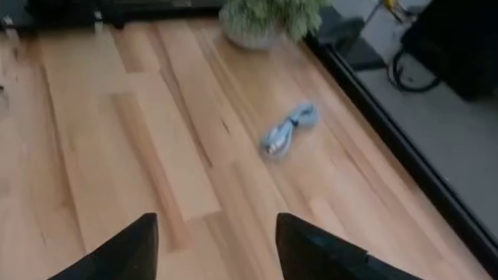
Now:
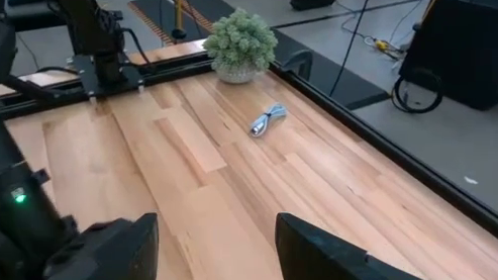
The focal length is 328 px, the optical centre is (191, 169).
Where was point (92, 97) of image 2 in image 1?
[10, 29]
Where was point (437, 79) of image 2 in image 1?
[444, 61]
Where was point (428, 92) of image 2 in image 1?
[425, 70]
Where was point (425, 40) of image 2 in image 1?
[444, 10]
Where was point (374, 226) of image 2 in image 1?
out of view
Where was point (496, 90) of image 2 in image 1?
[491, 83]
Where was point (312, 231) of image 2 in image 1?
on the gripper
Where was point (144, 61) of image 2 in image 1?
out of view
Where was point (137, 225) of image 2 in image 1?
on the gripper
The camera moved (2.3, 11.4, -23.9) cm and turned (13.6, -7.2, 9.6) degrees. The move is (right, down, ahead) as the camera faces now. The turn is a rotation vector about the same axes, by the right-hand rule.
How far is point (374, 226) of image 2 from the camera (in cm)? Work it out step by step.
In image 1: out of view, so can't triangulate
Depth ~ 45.0 cm
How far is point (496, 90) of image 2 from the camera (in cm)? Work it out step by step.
In image 1: (491, 83)
Lens distortion: small
Without the rotation = (491, 83) rotated by (-13.6, 7.2, -9.6) degrees = (542, 101)
Shift in x = 542 - 496 = 46 px
Pixels from centre = 542 - 191 = 351 px
Depth = (focal length * move right - pixels from centre * move ahead) / shift = (328 * 2.3 - 351 * (-23.9)) / 46 = (754.4 - (-8388.9)) / 46 = 9143.3 / 46 = 198.8 cm
